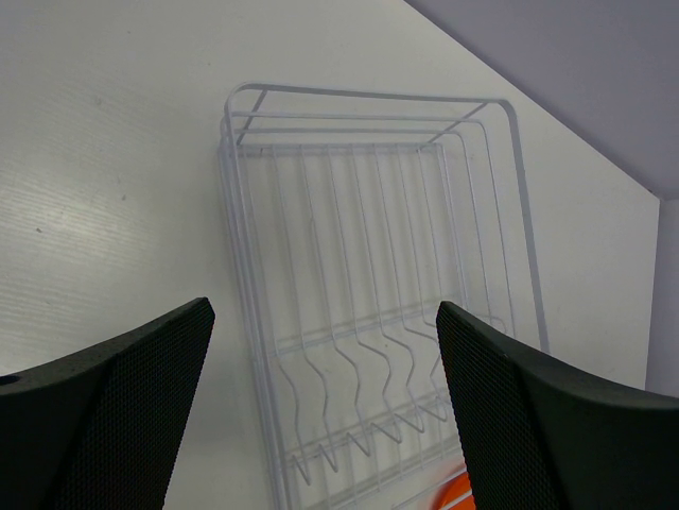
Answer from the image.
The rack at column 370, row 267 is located 12.2 in from the end effector's fingertips.
